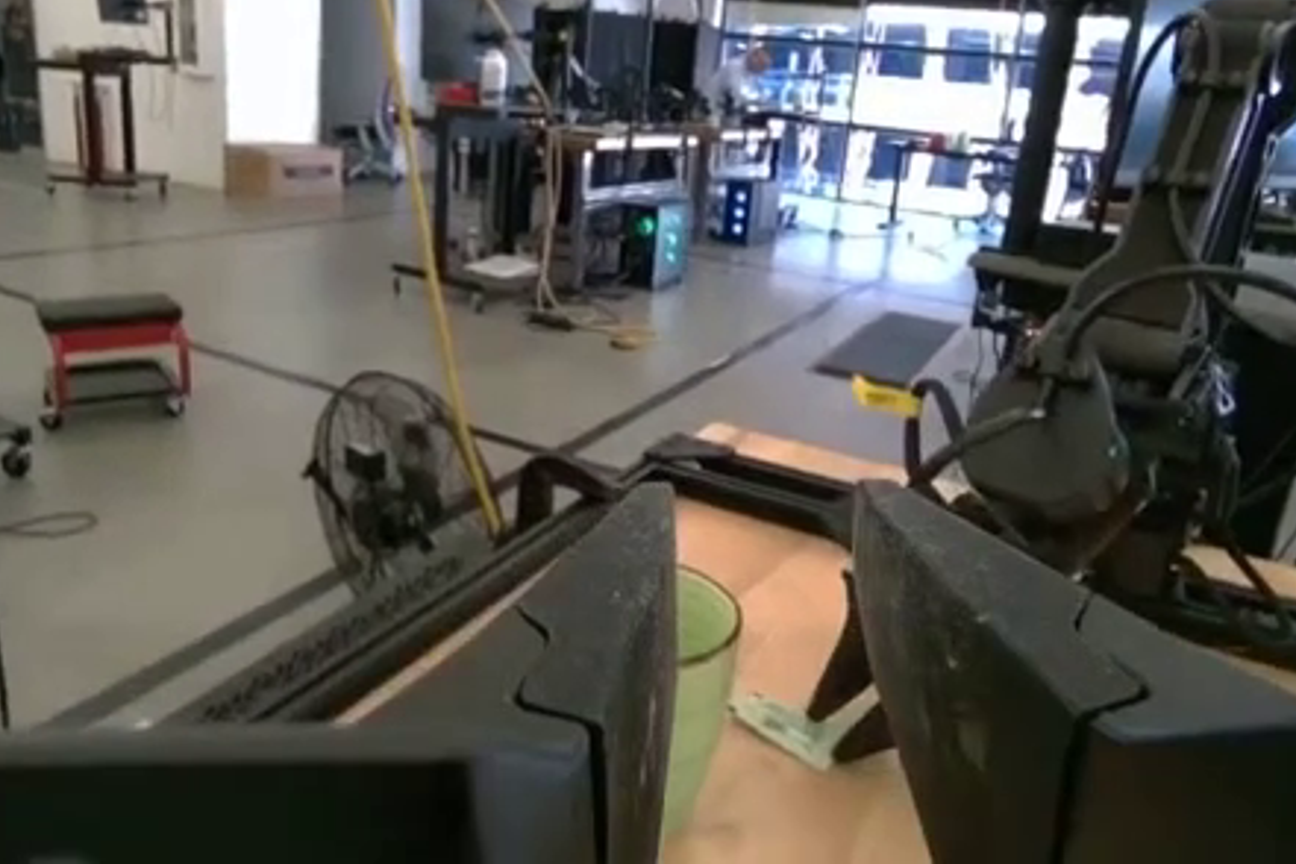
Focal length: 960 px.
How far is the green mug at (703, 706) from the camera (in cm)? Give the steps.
Actual span ≈ 9.1 cm
Edge pixels: (698, 790), (711, 576)
Apparent span = √((711 − 698)² + (790 − 576)²) = 214 px
Distance from the camera = focal length × actual span / apparent span = 960 × 9.1 / 214 = 40.8 cm
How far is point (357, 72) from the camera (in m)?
6.693
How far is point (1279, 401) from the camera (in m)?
1.000
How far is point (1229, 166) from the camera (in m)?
0.513
